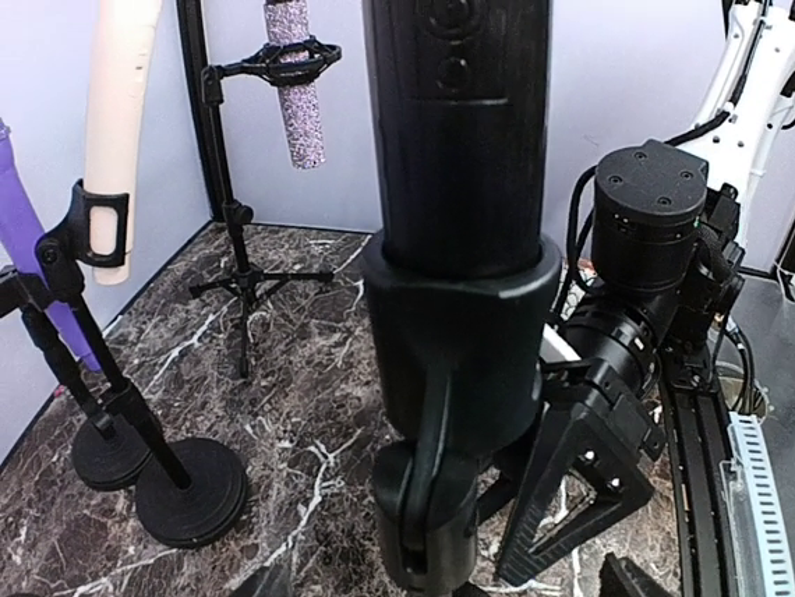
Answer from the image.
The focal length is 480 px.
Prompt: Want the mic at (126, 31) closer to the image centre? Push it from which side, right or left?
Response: left

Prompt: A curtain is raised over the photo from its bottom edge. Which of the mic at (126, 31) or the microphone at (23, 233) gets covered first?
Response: the microphone

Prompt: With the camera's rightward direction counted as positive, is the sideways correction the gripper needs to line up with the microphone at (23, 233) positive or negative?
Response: negative

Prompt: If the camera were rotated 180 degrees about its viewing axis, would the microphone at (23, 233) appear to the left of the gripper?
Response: no

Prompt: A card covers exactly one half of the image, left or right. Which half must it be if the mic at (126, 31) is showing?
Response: right

